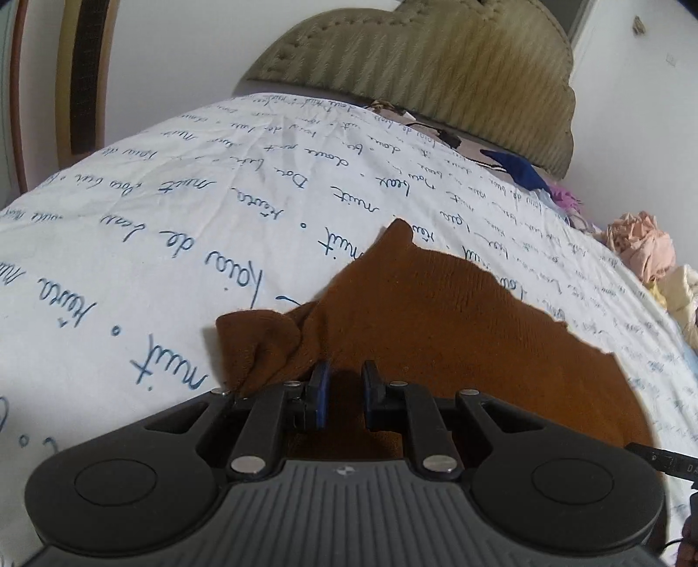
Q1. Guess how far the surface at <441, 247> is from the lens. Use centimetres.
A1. 29.4 centimetres, roughly.

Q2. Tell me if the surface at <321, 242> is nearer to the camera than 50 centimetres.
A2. yes

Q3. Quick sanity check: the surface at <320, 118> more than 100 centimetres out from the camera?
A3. no

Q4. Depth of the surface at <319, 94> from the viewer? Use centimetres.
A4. It's 89.9 centimetres away.

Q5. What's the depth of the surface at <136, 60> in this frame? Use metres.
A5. The depth is 0.580 metres.

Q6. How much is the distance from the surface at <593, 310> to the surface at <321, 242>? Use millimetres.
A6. ~406 millimetres

